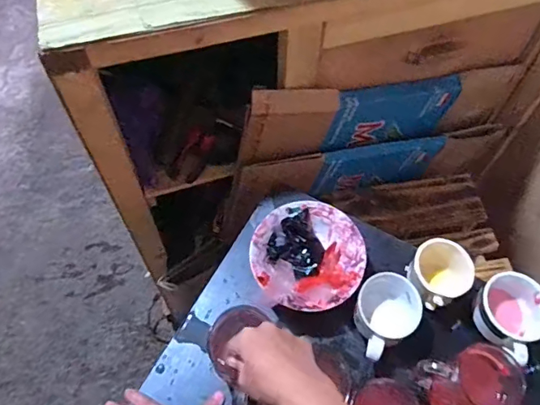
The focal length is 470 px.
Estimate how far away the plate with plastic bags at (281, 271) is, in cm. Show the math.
Edges: (248, 256), (367, 256)
Physical span ≈ 16.6 cm
Apparent span = 367 − 248 = 119 px
Depth = focal length × physical span ÷ apparent span = 470 × 16.6 ÷ 119 = 65.6 cm
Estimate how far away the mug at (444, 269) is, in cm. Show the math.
Edges: (425, 241), (459, 297)
Physical span ≈ 9.3 cm
Apparent span = √((459 − 425)² + (297 − 241)²) = 66 px
Depth = focal length × physical span ÷ apparent span = 470 × 9.3 ÷ 66 = 66.2 cm
